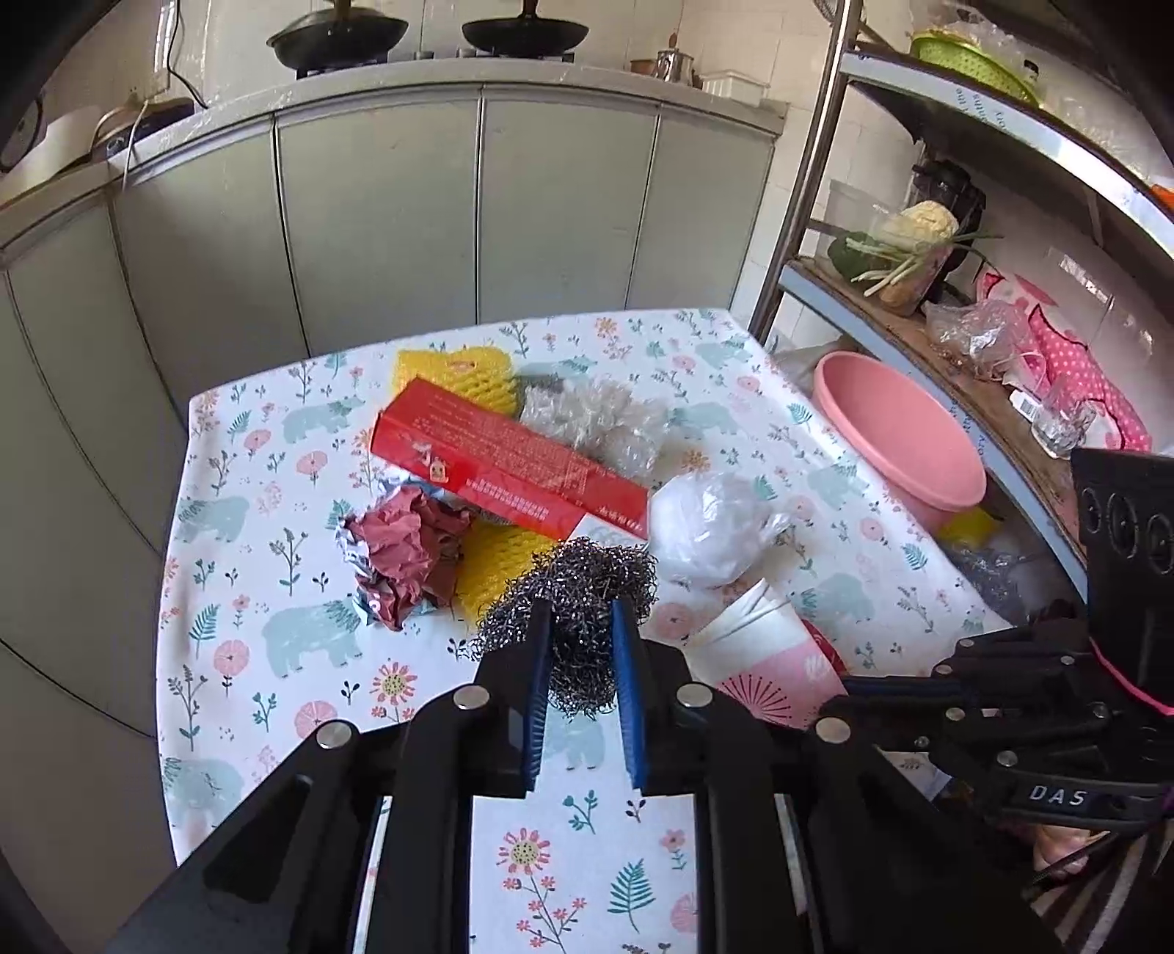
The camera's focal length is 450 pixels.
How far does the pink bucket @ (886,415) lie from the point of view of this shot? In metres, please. 0.464 metres
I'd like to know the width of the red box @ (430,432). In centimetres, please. 4.5 centimetres
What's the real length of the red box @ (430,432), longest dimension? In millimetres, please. 135 millimetres
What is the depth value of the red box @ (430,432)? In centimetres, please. 19.1 centimetres
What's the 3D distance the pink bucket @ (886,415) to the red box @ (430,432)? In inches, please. 20.7 inches
